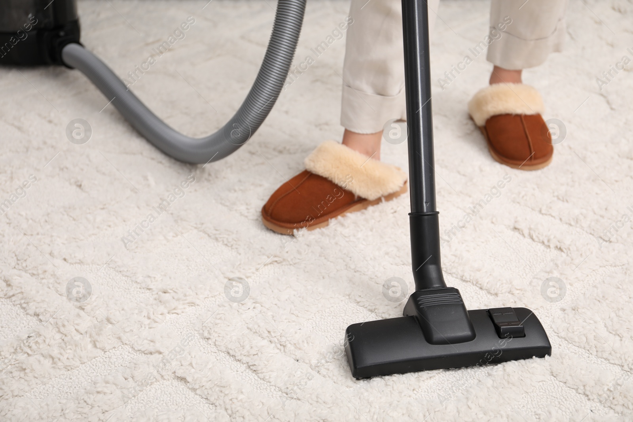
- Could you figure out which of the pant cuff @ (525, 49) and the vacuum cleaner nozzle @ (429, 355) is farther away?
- The pant cuff
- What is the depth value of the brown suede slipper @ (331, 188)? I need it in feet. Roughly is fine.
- 4 feet
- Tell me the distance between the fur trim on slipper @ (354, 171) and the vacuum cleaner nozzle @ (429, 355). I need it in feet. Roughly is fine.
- 1 foot
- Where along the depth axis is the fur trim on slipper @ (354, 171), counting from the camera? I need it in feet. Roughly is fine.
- 4 feet
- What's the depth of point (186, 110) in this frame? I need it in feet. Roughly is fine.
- 5 feet
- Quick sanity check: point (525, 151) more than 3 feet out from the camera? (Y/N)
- Y
